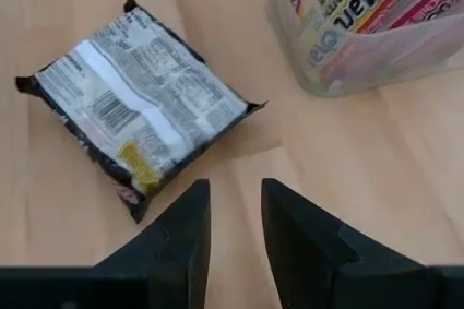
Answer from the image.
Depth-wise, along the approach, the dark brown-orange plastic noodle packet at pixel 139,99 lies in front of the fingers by 13.1 centimeters.
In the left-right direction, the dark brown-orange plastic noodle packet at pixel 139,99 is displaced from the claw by 5.6 centimeters left.
